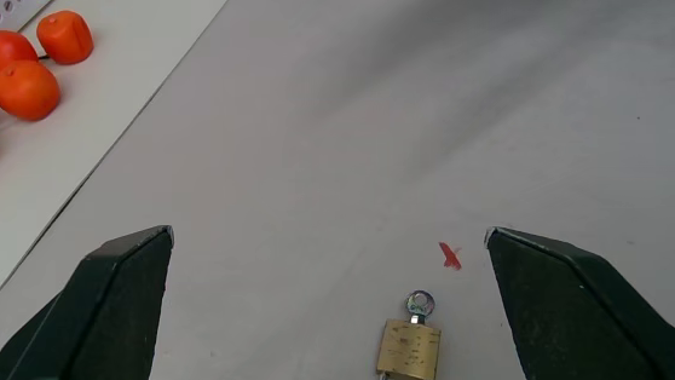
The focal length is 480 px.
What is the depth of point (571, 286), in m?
0.075
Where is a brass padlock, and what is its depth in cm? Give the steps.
Pixel: (407, 360)
Endpoints: (379, 353), (437, 361)
Size in the image = √((437 − 379)² + (361 − 353)²) = 59 px
Physical size ≈ 2.2 cm
Depth = focal length × physical size ÷ size in the image = 480 × 2.2 ÷ 59 = 17.9 cm
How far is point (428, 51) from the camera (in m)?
0.288
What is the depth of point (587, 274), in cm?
7.3
